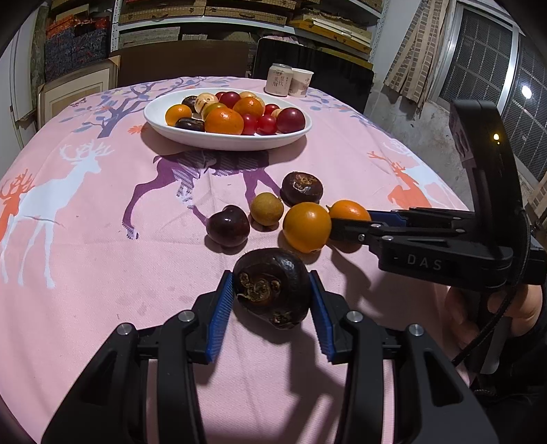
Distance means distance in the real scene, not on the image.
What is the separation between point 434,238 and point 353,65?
5.632ft

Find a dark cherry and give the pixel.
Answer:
(228, 225)

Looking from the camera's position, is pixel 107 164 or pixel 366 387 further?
pixel 107 164

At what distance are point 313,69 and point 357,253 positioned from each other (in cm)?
148.2

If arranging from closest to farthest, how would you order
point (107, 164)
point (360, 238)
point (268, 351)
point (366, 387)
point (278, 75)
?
point (366, 387) → point (268, 351) → point (360, 238) → point (107, 164) → point (278, 75)

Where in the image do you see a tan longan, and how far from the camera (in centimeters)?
(267, 208), 16.7 centimeters

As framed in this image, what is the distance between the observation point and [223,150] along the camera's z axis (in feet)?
0.735

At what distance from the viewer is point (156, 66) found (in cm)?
87.0

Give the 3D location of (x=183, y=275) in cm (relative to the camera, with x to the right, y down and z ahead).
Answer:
(-6.1, 3.6, 13.3)

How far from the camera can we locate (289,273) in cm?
10.4

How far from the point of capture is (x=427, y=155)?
117.8 cm

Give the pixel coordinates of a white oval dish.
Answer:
(224,140)

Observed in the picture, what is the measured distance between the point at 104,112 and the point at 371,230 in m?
0.509

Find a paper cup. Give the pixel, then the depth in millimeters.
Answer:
(300,83), 503 millimeters

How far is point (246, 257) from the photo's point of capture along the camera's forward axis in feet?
0.372

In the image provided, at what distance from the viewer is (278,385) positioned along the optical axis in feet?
0.313

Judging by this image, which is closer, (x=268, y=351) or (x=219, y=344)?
(x=219, y=344)

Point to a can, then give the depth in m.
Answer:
(279, 79), 0.468 m

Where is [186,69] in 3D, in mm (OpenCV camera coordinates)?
(-522, -933, 970)

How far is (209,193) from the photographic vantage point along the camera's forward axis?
19.1cm

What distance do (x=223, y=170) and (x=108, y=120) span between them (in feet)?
0.938

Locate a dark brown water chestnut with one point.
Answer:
(273, 287)

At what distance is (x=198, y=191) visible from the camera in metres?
0.192
